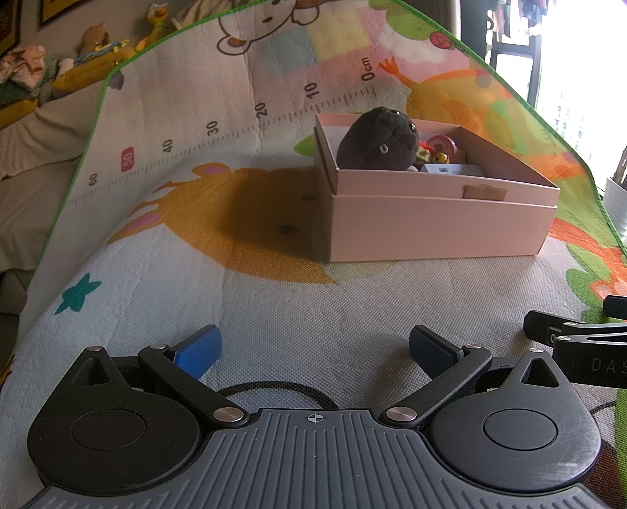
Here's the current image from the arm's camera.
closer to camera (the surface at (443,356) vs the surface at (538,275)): the surface at (443,356)
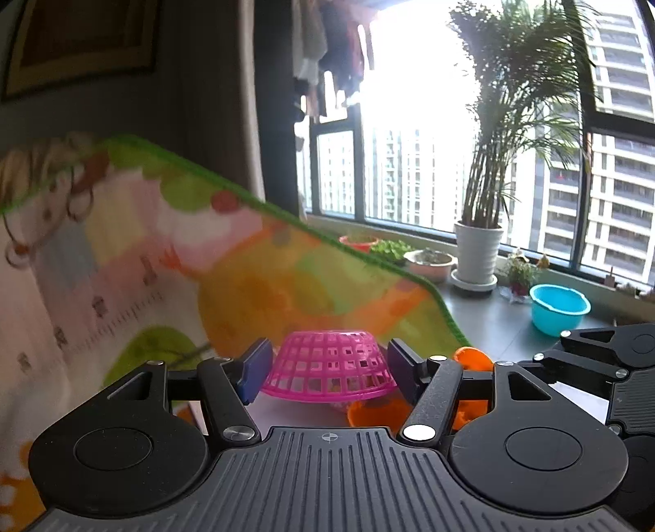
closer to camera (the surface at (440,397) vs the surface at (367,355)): the surface at (440,397)
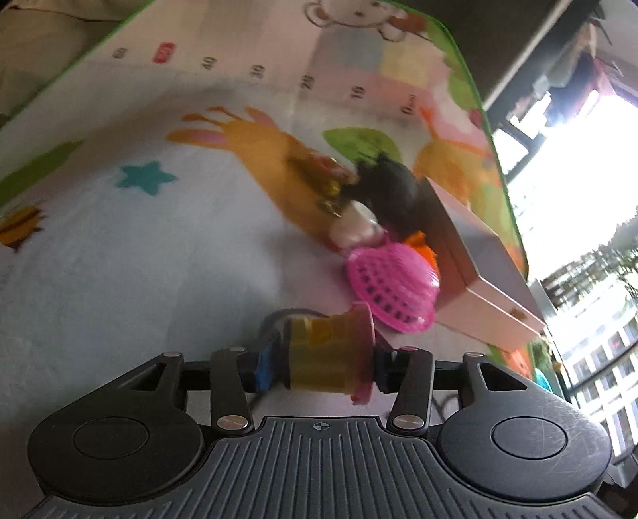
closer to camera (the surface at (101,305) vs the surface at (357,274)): the surface at (101,305)
